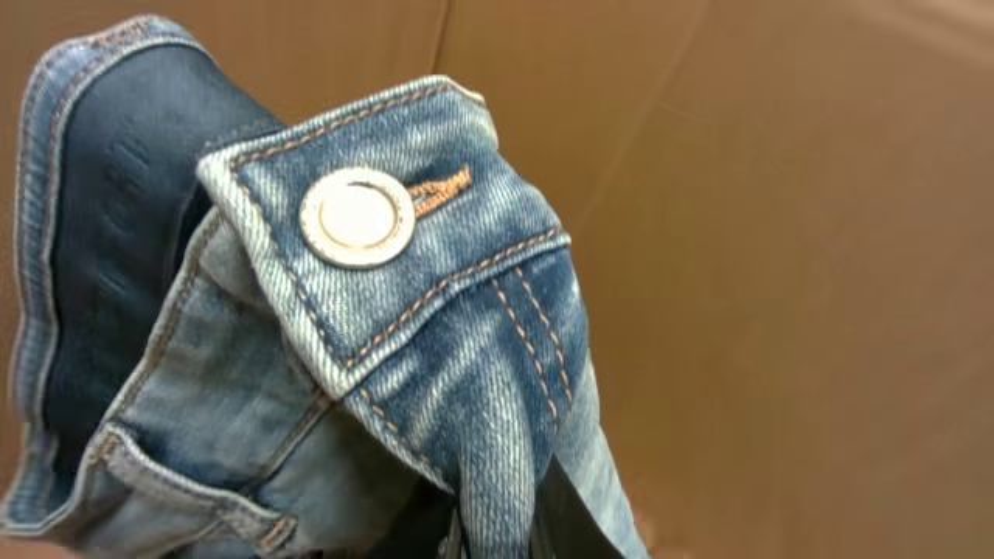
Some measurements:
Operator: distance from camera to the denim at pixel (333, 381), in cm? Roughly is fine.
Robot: Looks like 7 centimetres.
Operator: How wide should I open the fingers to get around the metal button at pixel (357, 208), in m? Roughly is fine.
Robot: It's about 0.02 metres across.
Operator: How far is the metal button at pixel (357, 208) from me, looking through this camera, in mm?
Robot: 82 millimetres.
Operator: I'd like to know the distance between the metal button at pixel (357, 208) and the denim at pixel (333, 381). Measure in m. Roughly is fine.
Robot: About 0.03 metres, straight-line.
